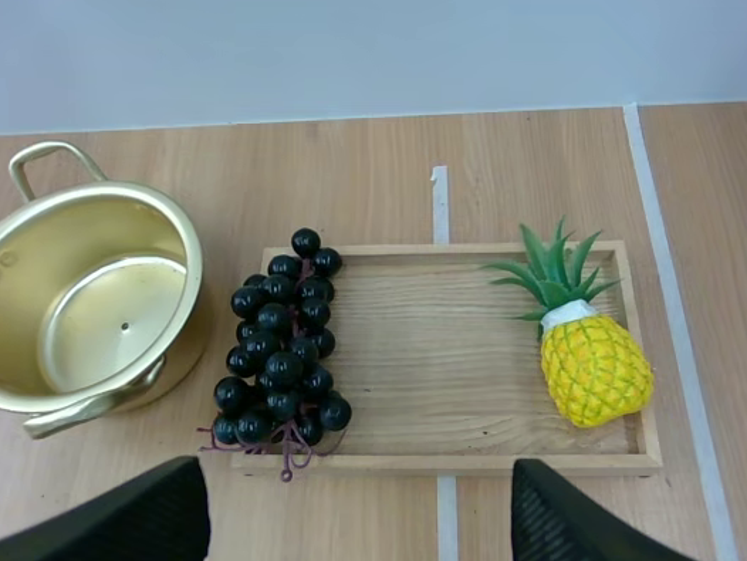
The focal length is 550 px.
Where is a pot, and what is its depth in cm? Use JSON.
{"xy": [48, 250], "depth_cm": 39.1}
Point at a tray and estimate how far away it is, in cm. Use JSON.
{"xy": [460, 357], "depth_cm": 37.7}
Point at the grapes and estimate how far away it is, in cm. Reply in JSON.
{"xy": [279, 364], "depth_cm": 31.1}
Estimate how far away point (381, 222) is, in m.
0.436
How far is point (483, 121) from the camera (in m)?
0.472
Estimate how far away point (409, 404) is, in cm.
36.5
